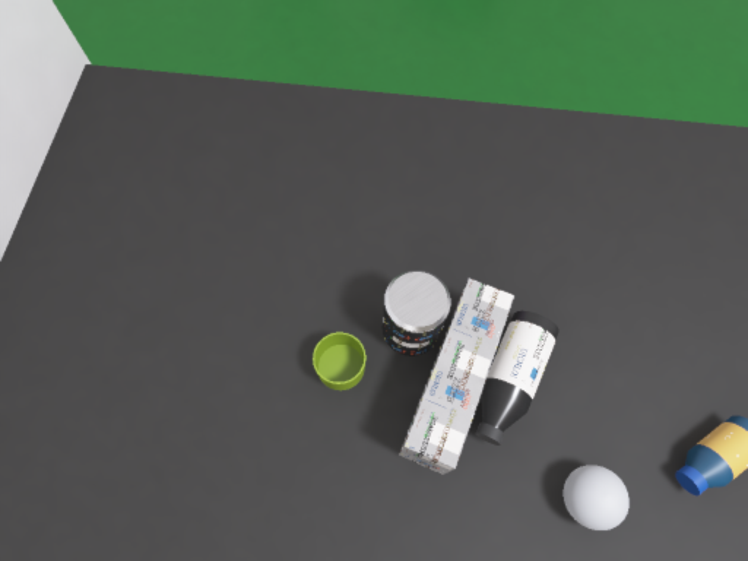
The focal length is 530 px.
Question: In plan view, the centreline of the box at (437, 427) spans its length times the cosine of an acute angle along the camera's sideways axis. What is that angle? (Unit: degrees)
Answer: 67

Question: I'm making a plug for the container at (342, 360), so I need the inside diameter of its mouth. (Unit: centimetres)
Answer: 6

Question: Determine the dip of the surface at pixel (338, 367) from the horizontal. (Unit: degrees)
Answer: 0

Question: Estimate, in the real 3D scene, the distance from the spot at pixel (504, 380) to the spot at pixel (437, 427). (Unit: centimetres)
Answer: 11

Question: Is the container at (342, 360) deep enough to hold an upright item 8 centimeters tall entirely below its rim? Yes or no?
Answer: No.

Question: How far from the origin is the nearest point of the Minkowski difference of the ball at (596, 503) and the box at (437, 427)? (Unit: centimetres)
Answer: 13

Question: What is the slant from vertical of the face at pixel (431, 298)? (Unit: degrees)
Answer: 90

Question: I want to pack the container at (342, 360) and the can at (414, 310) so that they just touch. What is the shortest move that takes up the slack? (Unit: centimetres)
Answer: 3

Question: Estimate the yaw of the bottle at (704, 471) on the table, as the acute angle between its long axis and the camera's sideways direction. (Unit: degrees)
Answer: 33

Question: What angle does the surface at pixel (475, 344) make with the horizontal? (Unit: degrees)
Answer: 0

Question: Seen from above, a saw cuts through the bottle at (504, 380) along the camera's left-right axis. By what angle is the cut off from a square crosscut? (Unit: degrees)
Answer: 26

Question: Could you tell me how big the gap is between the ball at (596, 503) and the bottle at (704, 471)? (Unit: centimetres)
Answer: 7

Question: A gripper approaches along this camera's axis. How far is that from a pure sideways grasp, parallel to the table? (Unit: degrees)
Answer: 67

